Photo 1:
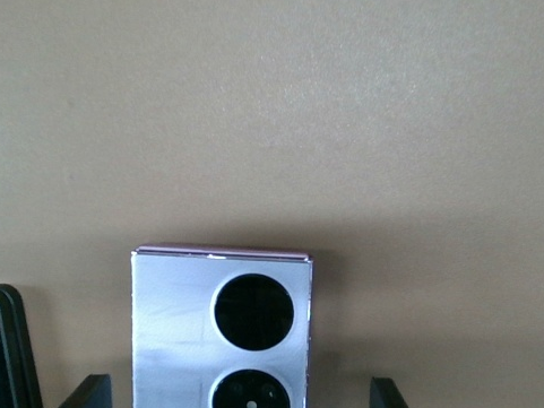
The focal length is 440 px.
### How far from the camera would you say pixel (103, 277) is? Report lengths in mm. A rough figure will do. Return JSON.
{"result_mm": 196}

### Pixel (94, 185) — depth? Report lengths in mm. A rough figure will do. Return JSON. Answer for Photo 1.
{"result_mm": 192}

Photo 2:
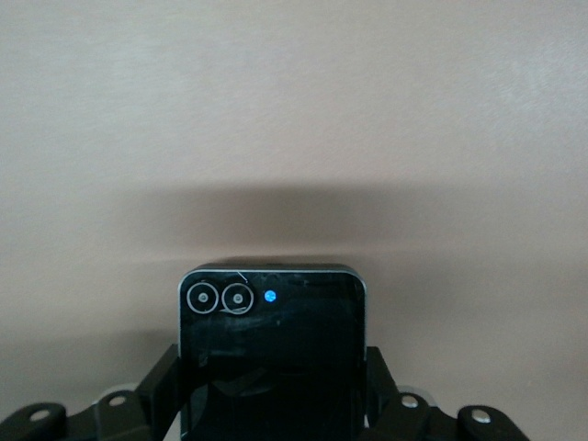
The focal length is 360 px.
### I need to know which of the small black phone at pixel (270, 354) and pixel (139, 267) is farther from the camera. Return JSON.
{"result": "pixel (139, 267)"}

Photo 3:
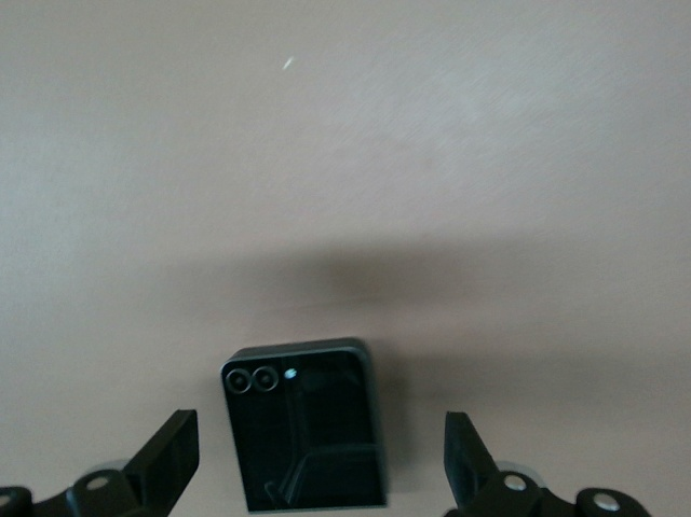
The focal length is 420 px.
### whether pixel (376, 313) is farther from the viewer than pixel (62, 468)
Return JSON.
{"result": false}

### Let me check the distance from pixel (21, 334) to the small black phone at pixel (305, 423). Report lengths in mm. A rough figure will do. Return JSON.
{"result_mm": 163}

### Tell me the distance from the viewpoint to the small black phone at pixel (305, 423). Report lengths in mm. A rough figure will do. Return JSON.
{"result_mm": 195}

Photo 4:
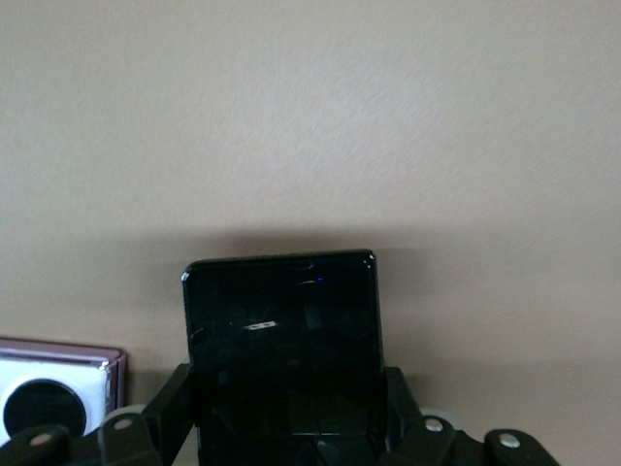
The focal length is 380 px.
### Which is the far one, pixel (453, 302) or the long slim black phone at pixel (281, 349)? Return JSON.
{"result": "pixel (453, 302)"}

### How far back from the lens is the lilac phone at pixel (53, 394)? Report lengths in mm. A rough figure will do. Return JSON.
{"result_mm": 146}

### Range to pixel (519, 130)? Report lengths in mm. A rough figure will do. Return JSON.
{"result_mm": 149}

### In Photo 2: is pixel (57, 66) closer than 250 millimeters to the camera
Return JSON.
{"result": true}

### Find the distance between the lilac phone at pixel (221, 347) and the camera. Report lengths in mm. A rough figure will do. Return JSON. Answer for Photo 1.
{"result_mm": 178}

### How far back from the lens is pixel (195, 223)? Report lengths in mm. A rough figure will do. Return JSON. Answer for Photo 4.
{"result_mm": 154}

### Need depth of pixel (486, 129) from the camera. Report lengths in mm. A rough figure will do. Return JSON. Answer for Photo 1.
{"result_mm": 177}

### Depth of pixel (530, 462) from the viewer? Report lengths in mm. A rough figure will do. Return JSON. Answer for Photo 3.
{"result_mm": 199}

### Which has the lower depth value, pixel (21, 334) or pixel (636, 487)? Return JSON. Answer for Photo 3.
{"result": "pixel (636, 487)"}

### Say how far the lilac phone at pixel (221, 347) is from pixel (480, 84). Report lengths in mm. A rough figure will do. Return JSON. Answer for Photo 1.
{"result_mm": 149}

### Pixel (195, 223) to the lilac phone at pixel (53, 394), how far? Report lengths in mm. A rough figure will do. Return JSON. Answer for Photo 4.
{"result_mm": 86}

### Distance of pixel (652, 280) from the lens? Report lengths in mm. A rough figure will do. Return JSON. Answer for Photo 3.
{"result_mm": 180}

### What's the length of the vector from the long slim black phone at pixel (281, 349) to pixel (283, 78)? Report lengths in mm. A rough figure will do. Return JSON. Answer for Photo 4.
{"result_mm": 103}

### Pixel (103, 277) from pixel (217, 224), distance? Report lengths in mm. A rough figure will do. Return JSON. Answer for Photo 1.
{"result_mm": 58}

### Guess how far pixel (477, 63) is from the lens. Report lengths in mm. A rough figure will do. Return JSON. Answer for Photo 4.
{"result_mm": 146}

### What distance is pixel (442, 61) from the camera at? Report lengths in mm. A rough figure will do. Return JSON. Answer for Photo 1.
{"result_mm": 177}

